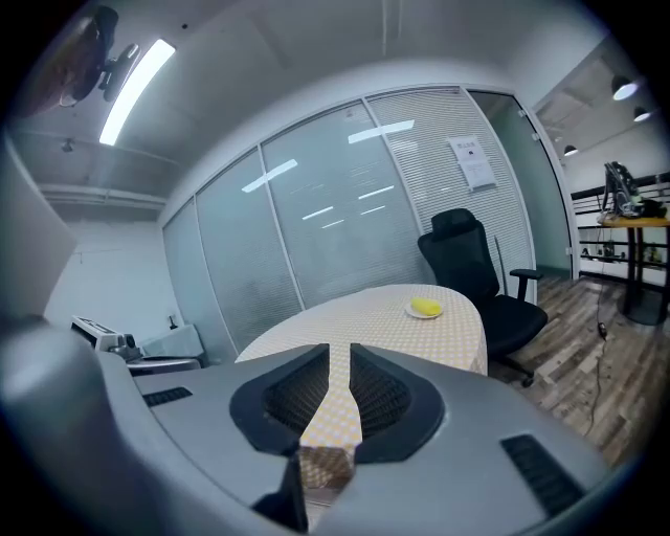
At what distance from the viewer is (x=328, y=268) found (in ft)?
4.147

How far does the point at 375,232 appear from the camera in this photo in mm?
1165

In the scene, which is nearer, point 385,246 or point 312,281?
point 385,246

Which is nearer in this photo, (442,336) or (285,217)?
(442,336)

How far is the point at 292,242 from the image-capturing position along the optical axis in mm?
1299

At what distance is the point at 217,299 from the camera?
1541 millimetres

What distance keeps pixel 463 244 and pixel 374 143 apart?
102.3 centimetres

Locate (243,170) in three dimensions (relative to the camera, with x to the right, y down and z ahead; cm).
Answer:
(-92.7, -97.3, 131.2)

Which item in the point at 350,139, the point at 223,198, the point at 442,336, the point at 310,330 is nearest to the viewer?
the point at 442,336

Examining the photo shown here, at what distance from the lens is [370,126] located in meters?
1.062

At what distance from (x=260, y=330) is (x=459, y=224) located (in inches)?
75.47

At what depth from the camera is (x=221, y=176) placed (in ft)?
4.506

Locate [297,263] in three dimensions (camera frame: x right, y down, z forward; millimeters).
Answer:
(-321, -33, 1309)

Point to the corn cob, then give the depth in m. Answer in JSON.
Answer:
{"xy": [425, 308], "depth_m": 0.473}

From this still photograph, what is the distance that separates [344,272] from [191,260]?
192.1cm

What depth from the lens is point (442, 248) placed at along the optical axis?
3.084ft

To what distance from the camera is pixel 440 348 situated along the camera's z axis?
1.042 feet

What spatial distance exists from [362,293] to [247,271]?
1.097 m
